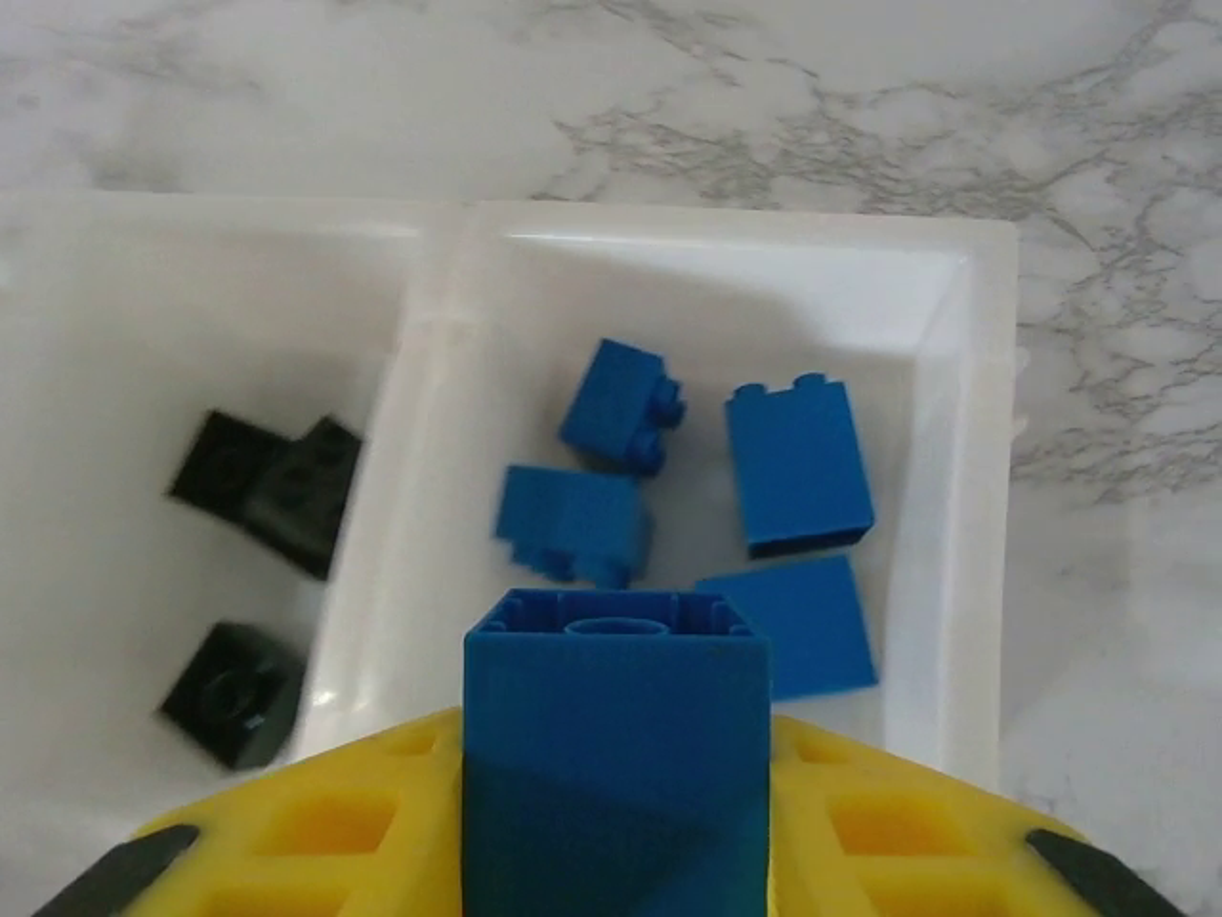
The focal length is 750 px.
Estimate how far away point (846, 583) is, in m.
0.181
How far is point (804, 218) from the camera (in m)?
0.160
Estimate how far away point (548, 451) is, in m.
0.219
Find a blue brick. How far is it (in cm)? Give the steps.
Location: (804, 491)
Edge pixels: (786, 390), (813, 546)
Span in pixels = sqrt((813 - 786)^2 + (546 - 390)^2) = 158 px
Physical span: about 4.1 cm
Depth = focal length * physical span / span in pixels = 750 * 4.1 / 158 = 19.5 cm
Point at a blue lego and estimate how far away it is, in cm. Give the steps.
Location: (617, 736)
Edge pixels: (464, 753), (768, 753)
Span in pixels = 768 - 464 = 304 px
Physical span: about 3.1 cm
Depth = focal length * physical span / span in pixels = 750 * 3.1 / 304 = 7.6 cm
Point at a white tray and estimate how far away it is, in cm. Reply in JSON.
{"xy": [440, 325], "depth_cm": 17.1}
